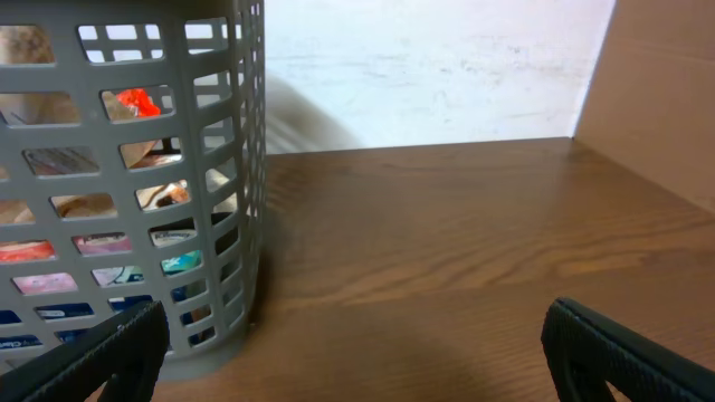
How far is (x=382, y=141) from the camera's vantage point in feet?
2.11

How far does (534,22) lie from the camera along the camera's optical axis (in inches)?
22.60

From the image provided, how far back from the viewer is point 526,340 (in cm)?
29.8

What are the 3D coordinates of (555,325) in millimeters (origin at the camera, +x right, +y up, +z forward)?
(50, -31, 89)

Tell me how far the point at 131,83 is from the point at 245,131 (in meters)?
0.08

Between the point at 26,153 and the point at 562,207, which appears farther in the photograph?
the point at 562,207

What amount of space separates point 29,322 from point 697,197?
2.315ft

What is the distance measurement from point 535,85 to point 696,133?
0.23 metres

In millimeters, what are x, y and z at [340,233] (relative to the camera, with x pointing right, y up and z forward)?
(-16, -40, 423)

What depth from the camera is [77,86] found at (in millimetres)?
132

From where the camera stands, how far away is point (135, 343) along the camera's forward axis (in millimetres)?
82

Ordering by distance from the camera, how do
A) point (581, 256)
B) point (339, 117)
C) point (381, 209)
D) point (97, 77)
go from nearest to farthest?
point (97, 77), point (581, 256), point (381, 209), point (339, 117)

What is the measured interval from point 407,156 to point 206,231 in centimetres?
46.1

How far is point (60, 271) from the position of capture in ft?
0.58

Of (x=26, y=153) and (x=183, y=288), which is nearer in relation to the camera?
(x=26, y=153)

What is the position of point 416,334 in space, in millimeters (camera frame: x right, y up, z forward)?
(52, -112, 302)

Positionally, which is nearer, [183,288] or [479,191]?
[183,288]

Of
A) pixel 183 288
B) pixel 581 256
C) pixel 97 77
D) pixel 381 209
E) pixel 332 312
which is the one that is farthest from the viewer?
pixel 381 209

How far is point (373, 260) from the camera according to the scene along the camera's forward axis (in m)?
0.38

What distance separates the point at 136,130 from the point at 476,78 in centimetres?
57.5

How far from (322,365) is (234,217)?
141mm

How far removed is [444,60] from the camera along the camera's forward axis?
584 mm

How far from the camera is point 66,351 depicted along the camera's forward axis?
0.07 metres
